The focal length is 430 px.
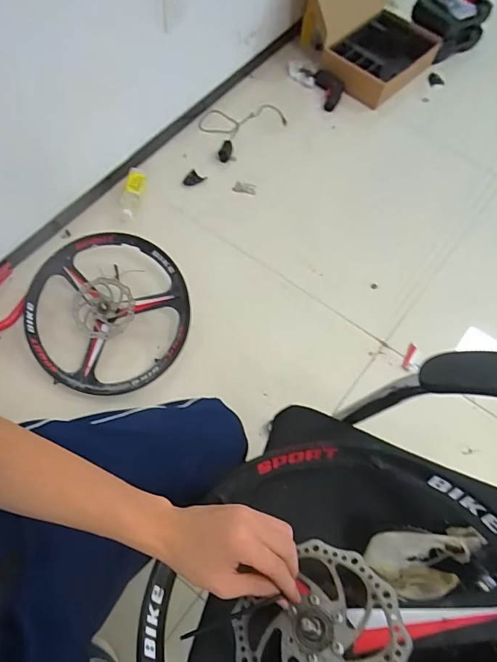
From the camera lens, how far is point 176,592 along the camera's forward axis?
0.782m

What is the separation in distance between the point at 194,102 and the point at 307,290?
0.949m

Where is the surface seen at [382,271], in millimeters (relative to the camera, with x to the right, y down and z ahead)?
(372, -147, 1364)

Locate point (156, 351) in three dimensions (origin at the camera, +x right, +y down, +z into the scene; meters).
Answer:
(-0.251, 0.064, 1.121)

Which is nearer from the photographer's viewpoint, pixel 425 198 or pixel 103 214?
pixel 103 214

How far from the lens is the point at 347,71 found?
1716mm

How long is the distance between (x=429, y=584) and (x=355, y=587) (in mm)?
108

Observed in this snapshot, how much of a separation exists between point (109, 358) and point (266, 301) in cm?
46.3

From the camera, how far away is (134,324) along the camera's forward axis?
3.716 ft

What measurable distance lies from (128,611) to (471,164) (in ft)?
5.430

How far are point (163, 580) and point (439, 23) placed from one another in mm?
2082

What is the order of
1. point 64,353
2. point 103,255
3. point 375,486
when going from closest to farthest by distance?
point 375,486, point 64,353, point 103,255

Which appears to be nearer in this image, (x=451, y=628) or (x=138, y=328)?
(x=451, y=628)

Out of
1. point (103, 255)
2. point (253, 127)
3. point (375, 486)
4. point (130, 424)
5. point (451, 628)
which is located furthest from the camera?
point (253, 127)

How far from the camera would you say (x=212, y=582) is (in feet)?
1.093

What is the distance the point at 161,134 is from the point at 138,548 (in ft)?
4.664

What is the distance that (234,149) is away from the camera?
1.558m

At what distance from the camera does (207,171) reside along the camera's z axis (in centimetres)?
147.6

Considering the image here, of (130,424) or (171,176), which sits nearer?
(130,424)

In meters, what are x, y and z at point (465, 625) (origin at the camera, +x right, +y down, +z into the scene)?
(0.192, 0.265, 0.367)

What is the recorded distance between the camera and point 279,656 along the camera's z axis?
347mm

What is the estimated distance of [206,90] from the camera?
69.82 inches

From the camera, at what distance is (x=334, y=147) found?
1.677 meters
